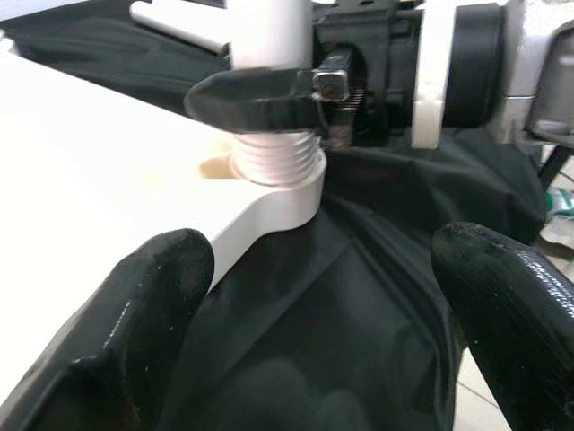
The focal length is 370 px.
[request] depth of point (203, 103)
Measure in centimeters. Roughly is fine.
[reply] 15 centimeters
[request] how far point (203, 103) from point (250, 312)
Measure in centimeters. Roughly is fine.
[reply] 11 centimeters
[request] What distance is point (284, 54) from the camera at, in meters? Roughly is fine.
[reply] 0.14 meters
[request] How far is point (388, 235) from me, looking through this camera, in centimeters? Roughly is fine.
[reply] 23 centimeters
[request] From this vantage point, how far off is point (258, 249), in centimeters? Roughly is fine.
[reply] 23 centimeters
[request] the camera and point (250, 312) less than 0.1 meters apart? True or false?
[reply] false
